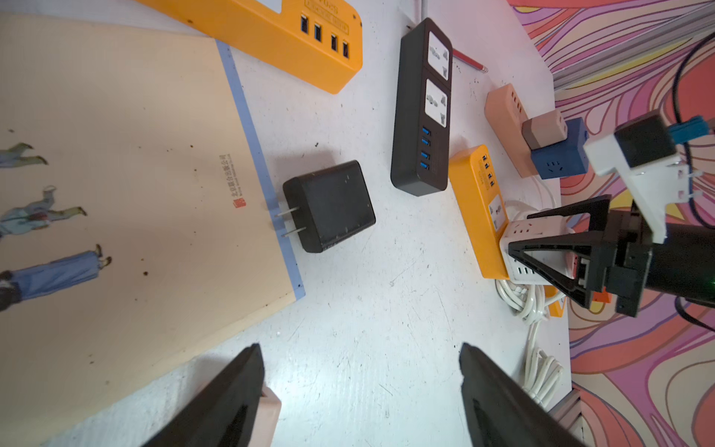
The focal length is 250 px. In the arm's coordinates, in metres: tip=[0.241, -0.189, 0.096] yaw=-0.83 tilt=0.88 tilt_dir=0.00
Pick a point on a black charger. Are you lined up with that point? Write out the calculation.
Black charger: pixel (328, 205)
Spot straight below the gripper: (275, 319)
Gap right in the picture: about 0.022 m
Gap up in the picture: about 0.068 m
Picture right, in the arm's axes = (cos(yaw), sin(yaw)) = (cos(-0.83), sin(-0.83)) = (0.675, -0.738)
Picture up, in the arm's axes = (-sin(yaw), cos(yaw)) = (0.738, 0.675)
Move = gap right * picture right + gap up * picture up = 0.022 * (0.675, -0.738) + 0.068 * (0.738, 0.675) = (0.065, 0.030) m
Goal = tip + move = (0.241, -0.189) + (0.065, 0.030) = (0.306, -0.159) m
Length of the move = sqrt(0.065^2 + 0.030^2) = 0.072 m
Lined up (within 0.02 m)? 0.072 >= 0.02, so no
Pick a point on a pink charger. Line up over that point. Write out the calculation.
Pink charger: pixel (270, 410)
Spot straight below the gripper: (275, 319)
Gap right in the picture: about -0.010 m
Gap up in the picture: about -0.039 m
Picture right, in the arm's axes = (cos(yaw), sin(yaw)) = (cos(-0.83), sin(-0.83)) = (0.675, -0.738)
Picture up, in the arm's axes = (-sin(yaw), cos(yaw)) = (0.738, 0.675)
Move = gap right * picture right + gap up * picture up = -0.010 * (0.675, -0.738) + (-0.039) * (0.738, 0.675) = (-0.036, -0.019) m
Goal = tip + move = (0.241, -0.189) + (-0.036, -0.019) = (0.205, -0.208) m
Length of the move = sqrt((-0.036)^2 + (-0.019)^2) = 0.041 m
Lined up before moving (within 0.02 m)? 0.041 >= 0.02, so no
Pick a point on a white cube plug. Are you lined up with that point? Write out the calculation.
White cube plug: pixel (529, 231)
Spot straight below the gripper: (275, 319)
Gap right in the picture: about 0.261 m
Gap up in the picture: about 0.063 m
Picture right, in the arm's axes = (cos(yaw), sin(yaw)) = (cos(-0.83), sin(-0.83)) = (0.675, -0.738)
Picture up, in the arm's axes = (-sin(yaw), cos(yaw)) = (0.738, 0.675)
Move = gap right * picture right + gap up * picture up = 0.261 * (0.675, -0.738) + 0.063 * (0.738, 0.675) = (0.223, -0.150) m
Goal = tip + move = (0.241, -0.189) + (0.223, -0.150) = (0.464, -0.339) m
Length of the move = sqrt(0.223^2 + (-0.150)^2) = 0.269 m
Lined up (within 0.02 m)? 0.269 >= 0.02, so no
